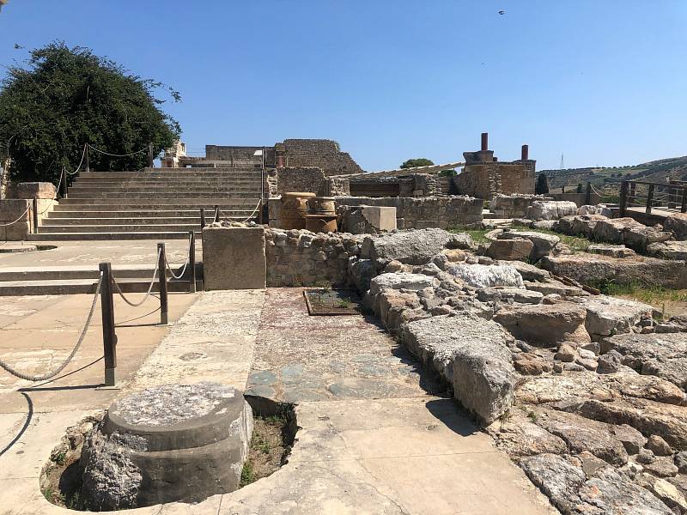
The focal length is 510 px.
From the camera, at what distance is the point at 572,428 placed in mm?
3238

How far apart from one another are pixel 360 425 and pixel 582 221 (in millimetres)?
9530

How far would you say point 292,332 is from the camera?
575 cm

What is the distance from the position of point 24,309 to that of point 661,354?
742cm

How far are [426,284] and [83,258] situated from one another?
691 cm

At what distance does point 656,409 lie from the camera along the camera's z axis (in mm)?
3434

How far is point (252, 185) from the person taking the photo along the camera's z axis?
18.4 metres

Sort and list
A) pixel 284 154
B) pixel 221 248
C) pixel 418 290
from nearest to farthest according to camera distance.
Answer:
pixel 418 290
pixel 221 248
pixel 284 154

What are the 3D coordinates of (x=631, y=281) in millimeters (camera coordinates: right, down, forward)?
(4383, 359, 7750)

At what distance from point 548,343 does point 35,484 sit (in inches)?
176

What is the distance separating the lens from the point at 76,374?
437 centimetres

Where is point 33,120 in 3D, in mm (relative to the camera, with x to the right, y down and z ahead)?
(-11291, -4996, 18578)

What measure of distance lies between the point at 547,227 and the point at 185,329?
9.44 meters

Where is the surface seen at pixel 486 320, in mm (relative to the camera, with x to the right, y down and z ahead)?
(1468, 648, 5230)

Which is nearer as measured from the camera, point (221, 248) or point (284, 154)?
point (221, 248)

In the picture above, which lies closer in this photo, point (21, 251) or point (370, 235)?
point (370, 235)

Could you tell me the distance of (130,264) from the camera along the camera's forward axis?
8.91 metres

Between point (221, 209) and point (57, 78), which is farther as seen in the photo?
point (57, 78)

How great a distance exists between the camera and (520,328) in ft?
17.5

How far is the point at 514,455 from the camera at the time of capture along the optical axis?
3031mm

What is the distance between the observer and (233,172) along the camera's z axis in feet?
64.0

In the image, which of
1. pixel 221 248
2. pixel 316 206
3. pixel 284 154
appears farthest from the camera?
pixel 284 154

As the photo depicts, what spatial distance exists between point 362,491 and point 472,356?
4.41 ft
